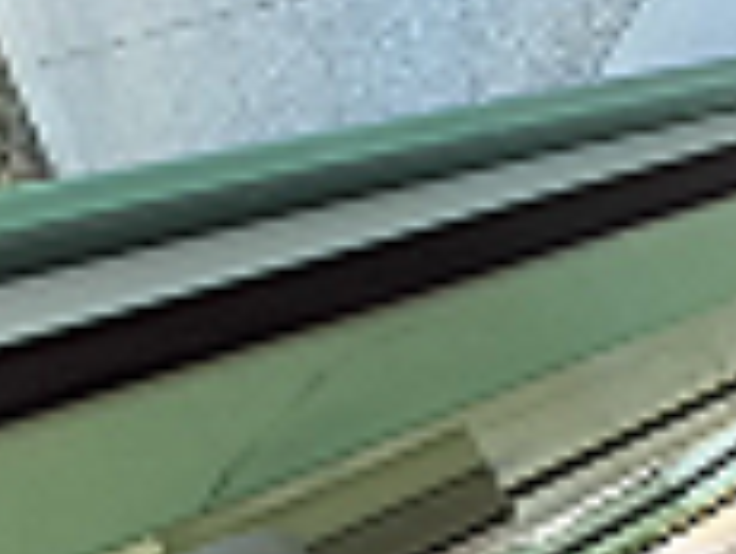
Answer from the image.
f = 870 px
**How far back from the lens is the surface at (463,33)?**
approximately 60.9 in

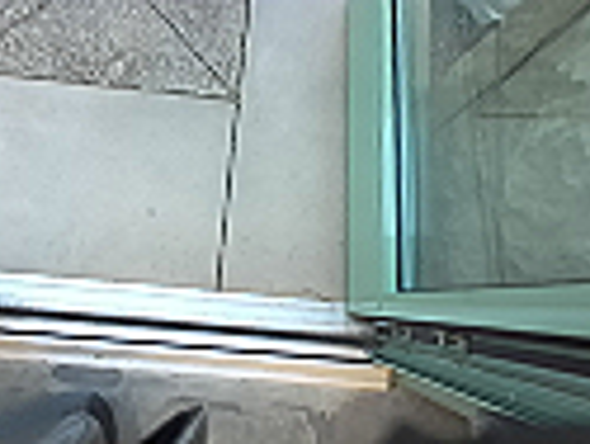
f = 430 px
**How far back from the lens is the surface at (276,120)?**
approximately 45.0 in

